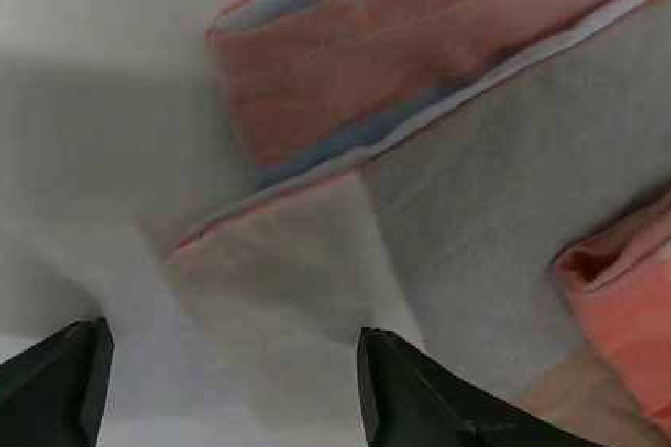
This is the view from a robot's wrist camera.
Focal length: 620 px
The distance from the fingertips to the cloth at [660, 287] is 0.114 metres.
